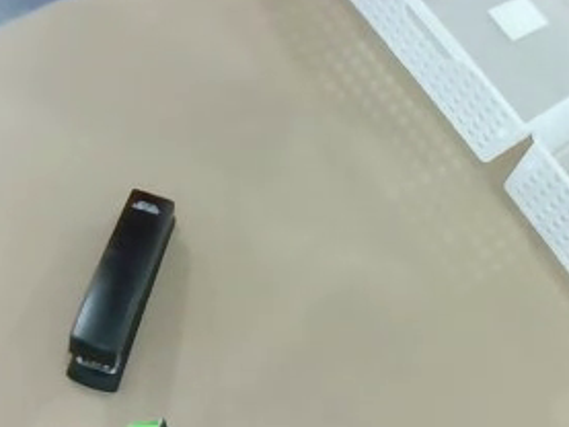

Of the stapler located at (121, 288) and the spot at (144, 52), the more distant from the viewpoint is the spot at (144, 52).
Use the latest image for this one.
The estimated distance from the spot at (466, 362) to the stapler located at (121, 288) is 23.3 cm.
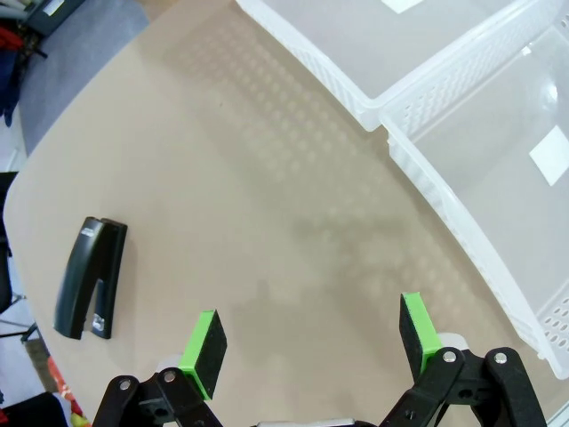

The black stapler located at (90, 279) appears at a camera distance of 24.7 cm.
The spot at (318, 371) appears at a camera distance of 23.8 cm.
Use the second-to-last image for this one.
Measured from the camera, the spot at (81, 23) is 53.3 cm away.
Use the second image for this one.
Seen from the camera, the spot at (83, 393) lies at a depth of 28.5 cm.
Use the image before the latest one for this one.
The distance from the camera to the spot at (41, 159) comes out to 48.5 cm.
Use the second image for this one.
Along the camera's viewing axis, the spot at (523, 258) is 21.0 cm out.
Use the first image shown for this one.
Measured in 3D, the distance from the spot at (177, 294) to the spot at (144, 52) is 18.5 cm.
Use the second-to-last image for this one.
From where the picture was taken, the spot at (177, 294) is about 46.7 cm away.
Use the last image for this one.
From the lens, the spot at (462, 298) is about 22.0 cm away.
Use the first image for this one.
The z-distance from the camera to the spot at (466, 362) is 48.3 cm.
